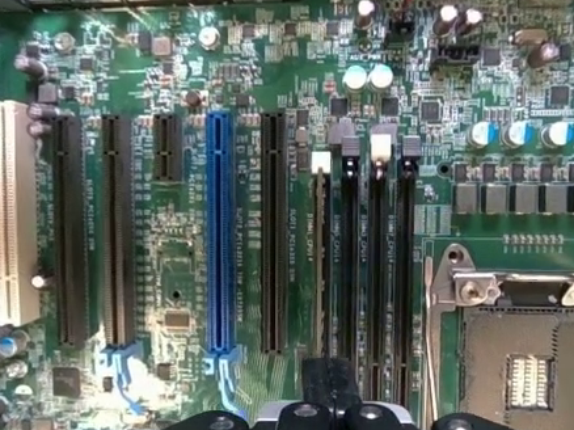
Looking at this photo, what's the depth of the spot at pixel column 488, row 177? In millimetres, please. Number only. 189
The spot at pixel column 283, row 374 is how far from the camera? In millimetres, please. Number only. 198
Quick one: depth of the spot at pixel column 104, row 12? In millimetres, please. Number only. 200
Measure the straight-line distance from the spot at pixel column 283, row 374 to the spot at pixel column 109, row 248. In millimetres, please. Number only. 83
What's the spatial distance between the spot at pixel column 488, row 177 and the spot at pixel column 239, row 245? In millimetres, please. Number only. 96
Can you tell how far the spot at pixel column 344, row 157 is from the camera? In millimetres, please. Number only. 183
